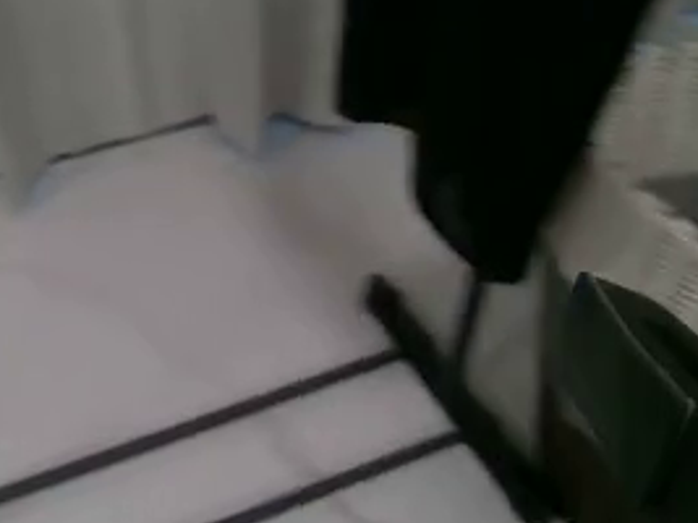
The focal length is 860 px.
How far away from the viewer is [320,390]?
109.7cm

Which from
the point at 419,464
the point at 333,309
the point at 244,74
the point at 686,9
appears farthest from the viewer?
the point at 686,9

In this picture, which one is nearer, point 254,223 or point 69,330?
point 69,330

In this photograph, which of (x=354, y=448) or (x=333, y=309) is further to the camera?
(x=333, y=309)

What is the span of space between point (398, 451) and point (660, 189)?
0.398 meters

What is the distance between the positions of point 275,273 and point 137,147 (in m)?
0.372

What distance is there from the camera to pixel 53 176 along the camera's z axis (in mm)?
1358

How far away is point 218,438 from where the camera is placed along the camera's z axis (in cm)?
102.7

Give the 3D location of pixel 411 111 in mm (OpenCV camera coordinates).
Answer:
(54, -140, 853)

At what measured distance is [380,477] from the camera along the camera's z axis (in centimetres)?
101.3

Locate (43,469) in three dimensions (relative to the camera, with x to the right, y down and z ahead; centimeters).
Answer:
(-36.3, 24.9, 96.6)

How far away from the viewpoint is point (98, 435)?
101.0cm

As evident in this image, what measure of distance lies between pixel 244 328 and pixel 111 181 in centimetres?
38.2

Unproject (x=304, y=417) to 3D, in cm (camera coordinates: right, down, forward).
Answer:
(-5.7, 19.3, 106.4)

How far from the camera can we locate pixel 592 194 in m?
0.755

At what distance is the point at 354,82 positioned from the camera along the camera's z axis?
89.3cm

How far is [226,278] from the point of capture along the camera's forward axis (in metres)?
1.226

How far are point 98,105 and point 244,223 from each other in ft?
1.053

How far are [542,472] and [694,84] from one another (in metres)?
0.422

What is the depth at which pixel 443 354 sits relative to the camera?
1143mm

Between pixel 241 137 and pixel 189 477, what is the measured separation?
64.4 cm

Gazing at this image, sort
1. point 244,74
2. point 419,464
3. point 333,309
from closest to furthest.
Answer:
point 419,464 < point 333,309 < point 244,74

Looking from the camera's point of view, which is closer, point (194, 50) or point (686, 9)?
point (194, 50)
